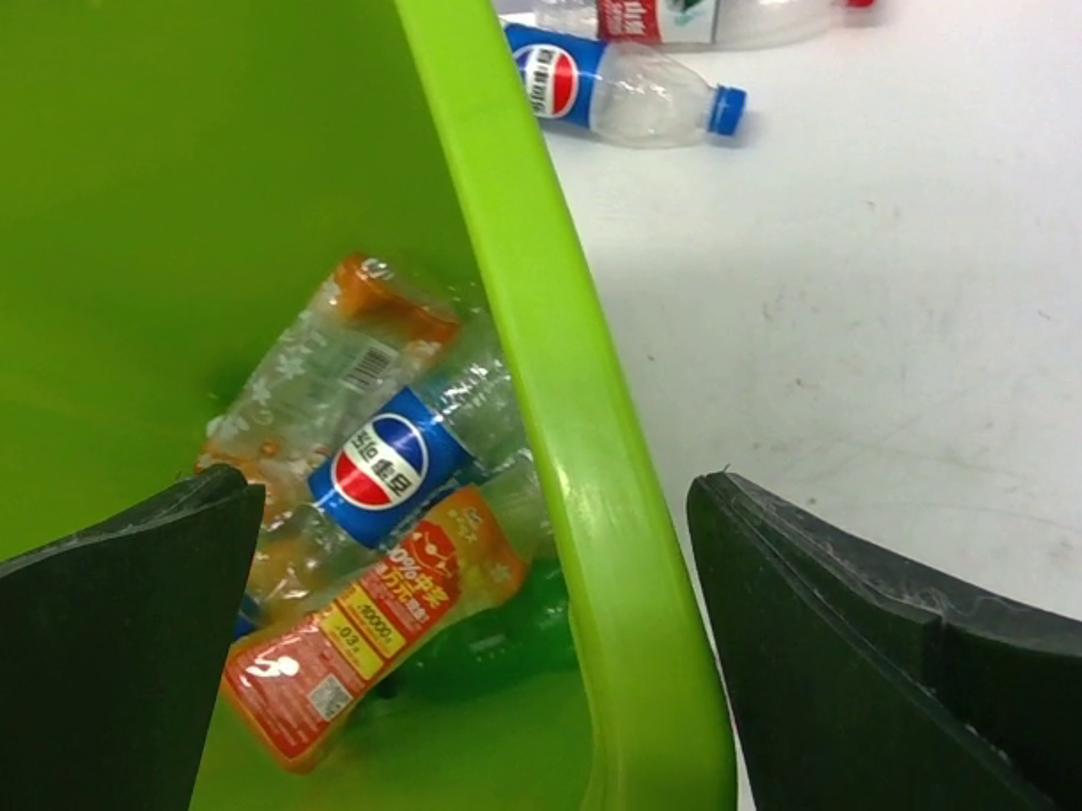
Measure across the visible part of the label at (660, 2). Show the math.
Actual span ≈ 7.8 cm
Edges: (597, 2), (716, 2)
Span in the image = 716 − 597 = 119 px
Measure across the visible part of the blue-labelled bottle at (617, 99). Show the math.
Actual span ≈ 6.4 cm
Edges: (610, 140), (629, 43)
Span in the image = √((629 − 610)² + (140 − 43)²) = 99 px
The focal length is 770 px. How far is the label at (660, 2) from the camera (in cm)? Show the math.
Depth = focal length × actual span ÷ span in the image = 770 × 7.8 ÷ 119 = 50.5 cm
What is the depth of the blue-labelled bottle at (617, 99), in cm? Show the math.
Depth = focal length × actual span ÷ span in the image = 770 × 6.4 ÷ 99 = 49.8 cm
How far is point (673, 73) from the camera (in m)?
0.509
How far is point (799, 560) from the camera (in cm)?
9.8
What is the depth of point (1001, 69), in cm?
49.5
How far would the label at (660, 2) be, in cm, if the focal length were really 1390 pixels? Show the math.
Depth = focal length × actual span ÷ span in the image = 1390 × 7.8 ÷ 119 = 91.1 cm
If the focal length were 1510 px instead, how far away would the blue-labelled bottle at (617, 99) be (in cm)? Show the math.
Depth = focal length × actual span ÷ span in the image = 1510 × 6.4 ÷ 99 = 97.6 cm
